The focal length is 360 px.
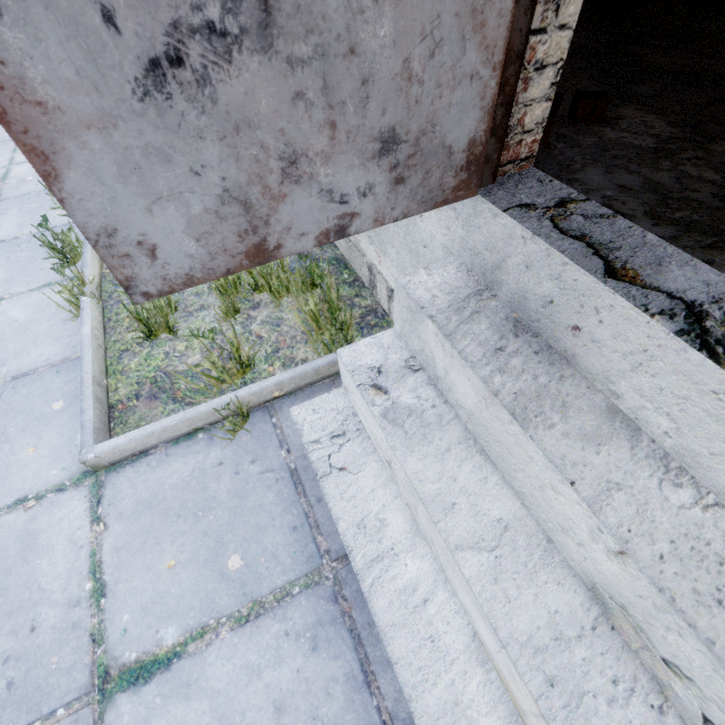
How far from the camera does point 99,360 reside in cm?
240

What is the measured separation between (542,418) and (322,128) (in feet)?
3.29

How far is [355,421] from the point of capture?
1780mm

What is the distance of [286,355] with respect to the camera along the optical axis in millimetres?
2457

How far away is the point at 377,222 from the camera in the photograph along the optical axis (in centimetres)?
119

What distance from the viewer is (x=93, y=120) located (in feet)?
2.37

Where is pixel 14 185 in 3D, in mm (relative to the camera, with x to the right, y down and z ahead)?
(-4122, -2098, 4289)

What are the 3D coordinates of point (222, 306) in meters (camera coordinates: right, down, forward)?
(-1.01, -0.40, 2.61)

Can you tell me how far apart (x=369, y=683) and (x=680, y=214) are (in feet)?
6.57

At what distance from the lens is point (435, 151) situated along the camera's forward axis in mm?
1099

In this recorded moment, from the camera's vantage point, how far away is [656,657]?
0.90m

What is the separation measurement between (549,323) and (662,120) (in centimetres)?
121

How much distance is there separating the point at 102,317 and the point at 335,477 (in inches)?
92.1

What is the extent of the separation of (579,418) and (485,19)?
1.08 meters

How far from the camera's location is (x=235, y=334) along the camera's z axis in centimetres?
210

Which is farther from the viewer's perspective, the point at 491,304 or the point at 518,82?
the point at 491,304

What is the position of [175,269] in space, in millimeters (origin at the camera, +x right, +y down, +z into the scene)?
(-522, -260, 1009)

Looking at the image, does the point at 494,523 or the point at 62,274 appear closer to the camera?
the point at 494,523

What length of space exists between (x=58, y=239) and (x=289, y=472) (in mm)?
2932

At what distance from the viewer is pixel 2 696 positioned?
145 centimetres

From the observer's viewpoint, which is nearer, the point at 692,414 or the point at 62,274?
the point at 692,414

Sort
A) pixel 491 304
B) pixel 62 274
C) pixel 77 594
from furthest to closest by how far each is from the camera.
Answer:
pixel 62 274
pixel 77 594
pixel 491 304

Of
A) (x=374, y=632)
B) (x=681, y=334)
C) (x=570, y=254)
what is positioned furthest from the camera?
(x=374, y=632)
